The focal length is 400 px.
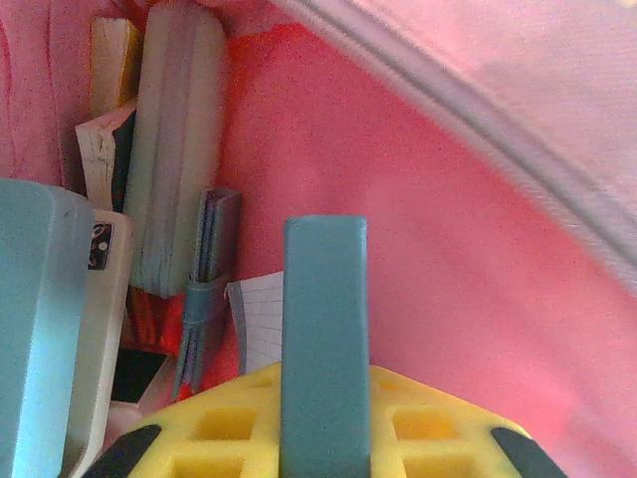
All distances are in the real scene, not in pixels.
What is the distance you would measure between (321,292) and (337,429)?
0.020 m

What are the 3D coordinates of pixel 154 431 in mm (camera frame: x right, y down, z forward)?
(-26, 30, 62)

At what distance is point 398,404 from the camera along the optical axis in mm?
71

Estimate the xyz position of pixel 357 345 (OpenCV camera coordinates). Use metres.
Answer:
(0.006, 0.016, 0.060)

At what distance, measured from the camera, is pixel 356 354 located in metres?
0.060

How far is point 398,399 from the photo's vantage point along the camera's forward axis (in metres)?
0.073

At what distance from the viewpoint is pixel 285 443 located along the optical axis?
56 millimetres

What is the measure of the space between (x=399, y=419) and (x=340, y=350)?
0.021 meters

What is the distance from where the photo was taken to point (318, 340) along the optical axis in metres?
0.060

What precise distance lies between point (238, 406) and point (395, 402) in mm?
29

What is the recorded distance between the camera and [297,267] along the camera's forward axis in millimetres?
62

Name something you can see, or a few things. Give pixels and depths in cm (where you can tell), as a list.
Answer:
- dark teal flat square (323,299): 6.2 cm
- lined page (262,321)
- pale mint pencil case (179,149)

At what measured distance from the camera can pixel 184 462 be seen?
0.189ft

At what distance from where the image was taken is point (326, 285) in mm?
62
